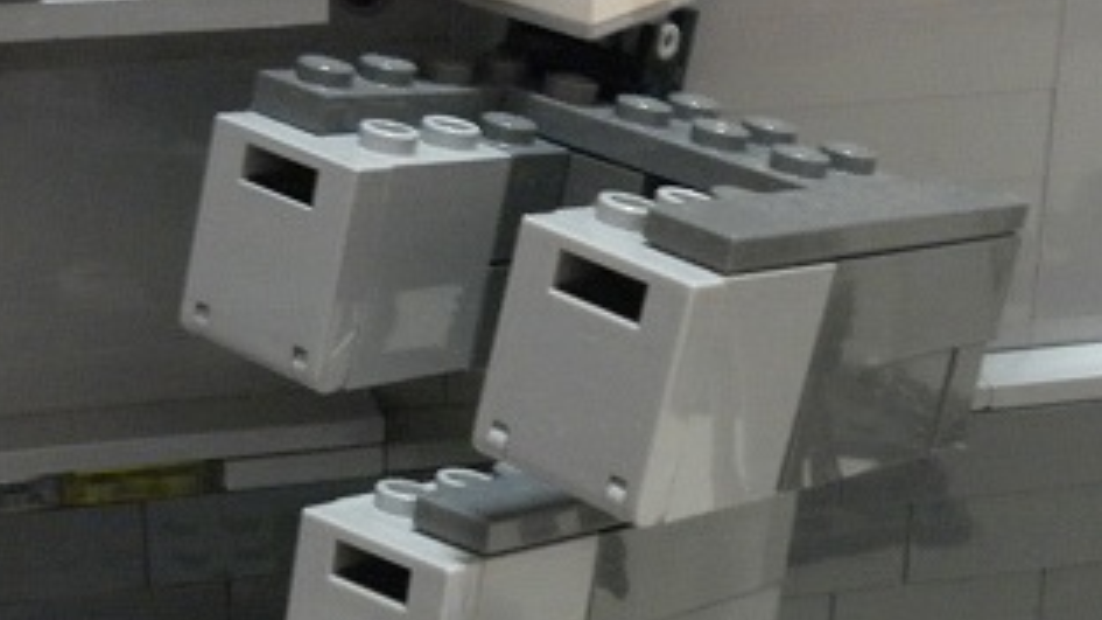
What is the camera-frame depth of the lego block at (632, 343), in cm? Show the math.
Opposite edges: (494, 331), (802, 409)
True size across the view ≈ 2.4 cm
Size in pixels = √((802 - 494)² + (409 - 331)²) = 318 px
Focal length ≈ 2340 px
Depth = focal length × true size / size in pixels = 2340 × 2.4 / 318 = 17.7 cm
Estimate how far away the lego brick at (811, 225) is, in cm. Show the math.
Opposite edges: (644, 237), (1024, 205)
True size across the view ≈ 3.1 cm
Size in pixels = √((1024 - 644)² + (237 - 205)²) = 381 px
Depth = focal length × true size / size in pixels = 2340 × 3.1 / 381 = 19.0 cm
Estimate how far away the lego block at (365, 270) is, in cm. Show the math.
Opposite edges: (188, 252), (505, 252)
True size across the view ≈ 2.7 cm
Size in pixels = 505 - 188 = 317 px
Depth = focal length × true size / size in pixels = 2340 × 2.7 / 317 = 19.9 cm
